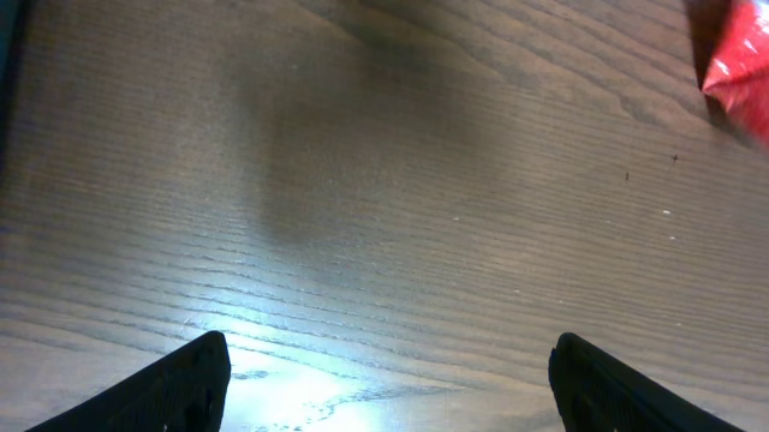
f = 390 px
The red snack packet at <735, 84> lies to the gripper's right.
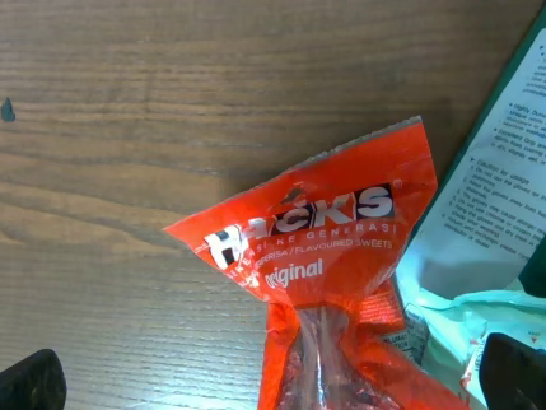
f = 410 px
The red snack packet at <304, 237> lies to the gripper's right.
